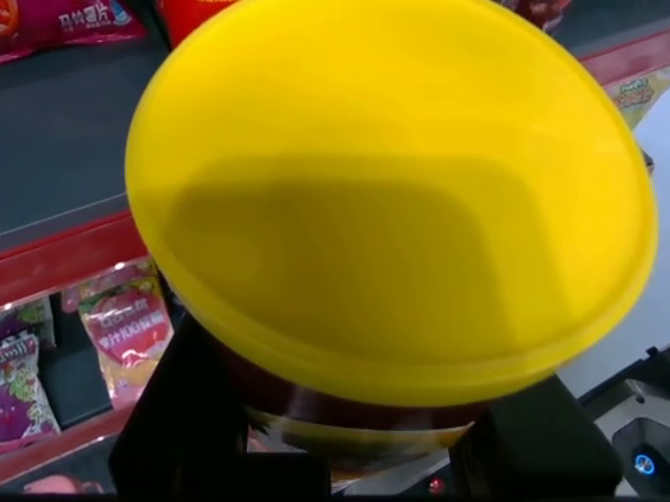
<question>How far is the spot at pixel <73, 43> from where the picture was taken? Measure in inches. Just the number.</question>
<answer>13.8</answer>
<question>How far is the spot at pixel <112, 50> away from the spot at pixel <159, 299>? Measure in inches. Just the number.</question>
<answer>14.7</answer>
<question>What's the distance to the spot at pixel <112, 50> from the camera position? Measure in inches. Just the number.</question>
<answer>14.0</answer>
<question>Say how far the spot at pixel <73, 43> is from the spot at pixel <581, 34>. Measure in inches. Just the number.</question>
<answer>16.7</answer>
